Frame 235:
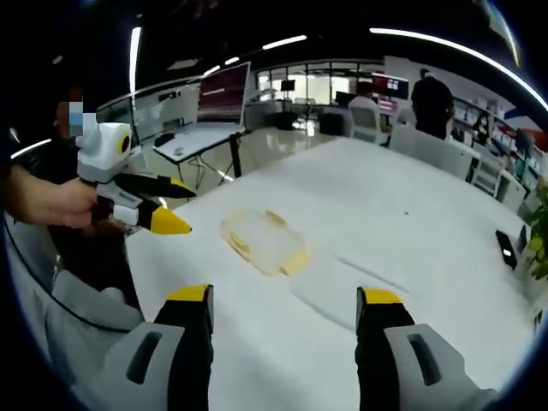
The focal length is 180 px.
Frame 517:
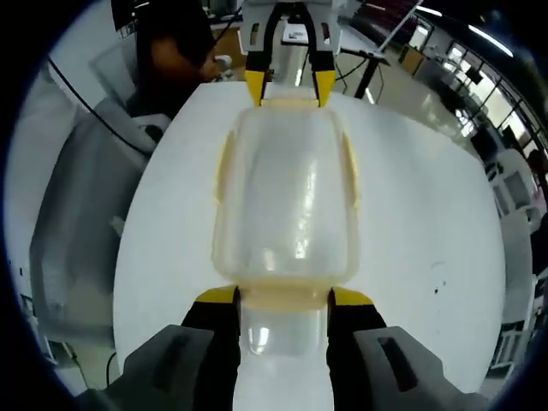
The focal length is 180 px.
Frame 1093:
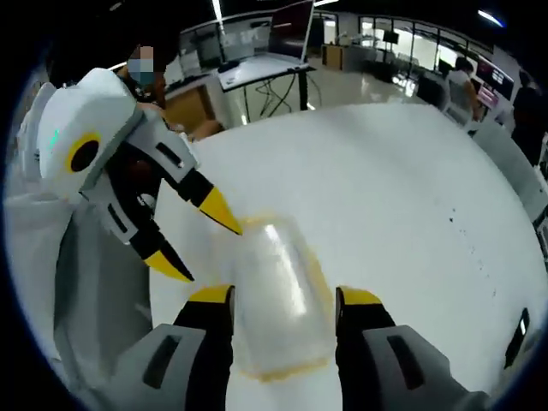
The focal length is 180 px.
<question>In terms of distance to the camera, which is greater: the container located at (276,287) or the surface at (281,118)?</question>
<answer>the surface at (281,118)</answer>
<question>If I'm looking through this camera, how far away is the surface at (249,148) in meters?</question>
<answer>around 0.42 m</answer>
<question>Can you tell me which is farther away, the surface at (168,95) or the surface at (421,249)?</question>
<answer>the surface at (168,95)</answer>
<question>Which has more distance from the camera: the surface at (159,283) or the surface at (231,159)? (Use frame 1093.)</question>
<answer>the surface at (231,159)</answer>
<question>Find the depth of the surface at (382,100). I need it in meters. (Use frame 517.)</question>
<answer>around 1.74 m</answer>
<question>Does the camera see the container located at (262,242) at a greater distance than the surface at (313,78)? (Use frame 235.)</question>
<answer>nope</answer>
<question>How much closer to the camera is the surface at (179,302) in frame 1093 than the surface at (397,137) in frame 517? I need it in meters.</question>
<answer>0.14 m</answer>
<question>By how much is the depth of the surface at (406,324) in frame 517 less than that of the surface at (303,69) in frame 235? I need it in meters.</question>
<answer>4.19 m</answer>
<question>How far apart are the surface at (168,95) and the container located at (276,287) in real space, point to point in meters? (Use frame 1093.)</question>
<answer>around 1.87 m</answer>
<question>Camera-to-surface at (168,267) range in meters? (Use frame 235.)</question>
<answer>around 0.30 m</answer>
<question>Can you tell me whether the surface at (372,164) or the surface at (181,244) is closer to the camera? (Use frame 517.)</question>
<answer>the surface at (181,244)</answer>
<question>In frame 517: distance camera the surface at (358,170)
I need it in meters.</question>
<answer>around 0.31 m</answer>
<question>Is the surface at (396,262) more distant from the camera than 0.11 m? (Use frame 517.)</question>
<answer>yep</answer>
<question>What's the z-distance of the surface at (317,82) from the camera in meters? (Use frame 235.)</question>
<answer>around 4.52 m</answer>
